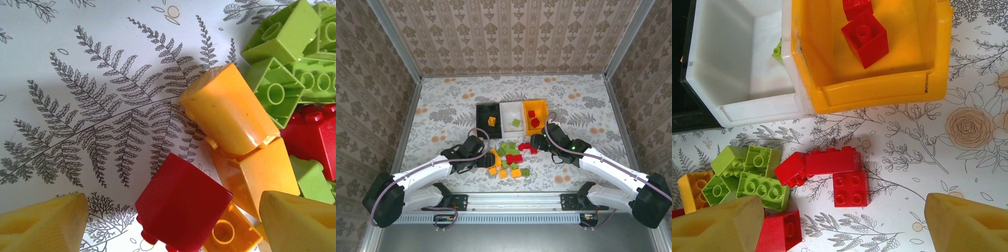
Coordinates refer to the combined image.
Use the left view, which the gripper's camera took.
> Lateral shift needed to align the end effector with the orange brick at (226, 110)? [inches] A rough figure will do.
1 in right
